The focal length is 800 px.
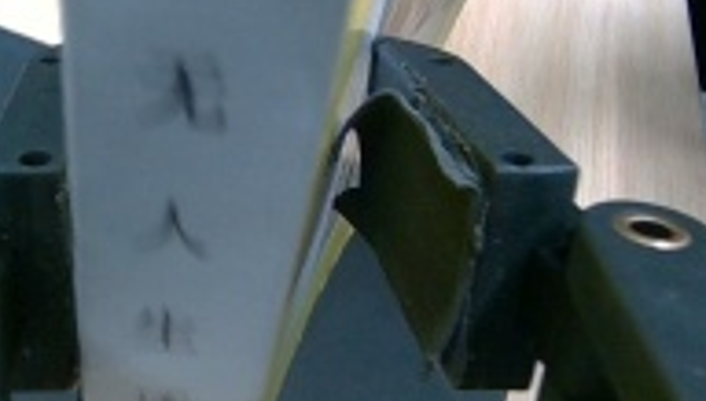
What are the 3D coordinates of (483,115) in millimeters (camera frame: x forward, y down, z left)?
(88, -9, -13)

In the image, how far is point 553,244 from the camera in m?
0.08

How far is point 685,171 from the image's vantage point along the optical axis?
1.076 ft

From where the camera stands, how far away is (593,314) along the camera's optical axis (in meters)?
0.07

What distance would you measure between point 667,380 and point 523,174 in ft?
0.07

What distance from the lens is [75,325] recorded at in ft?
0.26

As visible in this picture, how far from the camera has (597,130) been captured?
33.6cm

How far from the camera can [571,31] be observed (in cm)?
38.3

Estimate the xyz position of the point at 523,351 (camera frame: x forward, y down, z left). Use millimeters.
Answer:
(87, 15, -16)

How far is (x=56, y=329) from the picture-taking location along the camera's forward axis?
0.08 metres

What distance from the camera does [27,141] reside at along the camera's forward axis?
0.255ft

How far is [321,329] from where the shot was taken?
7.77 inches

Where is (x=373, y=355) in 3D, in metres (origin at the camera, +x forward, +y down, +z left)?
(0.195, 0.036, -0.003)
